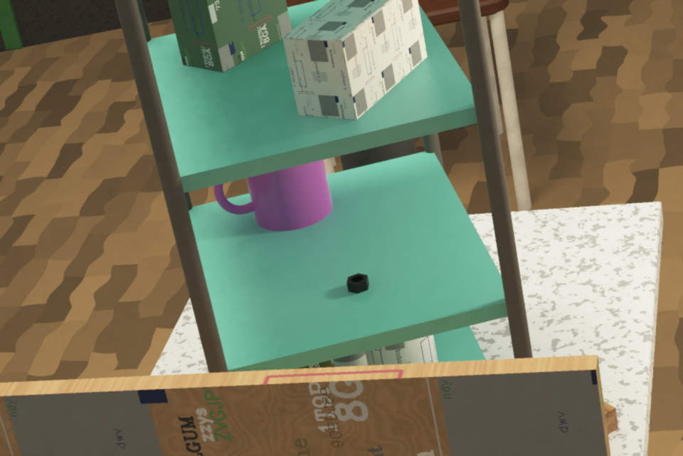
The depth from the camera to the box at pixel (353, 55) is 1.5 m.
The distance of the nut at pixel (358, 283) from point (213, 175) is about 0.2 m.
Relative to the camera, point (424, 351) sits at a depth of 1.8 m.
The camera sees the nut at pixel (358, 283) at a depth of 1.7 m.
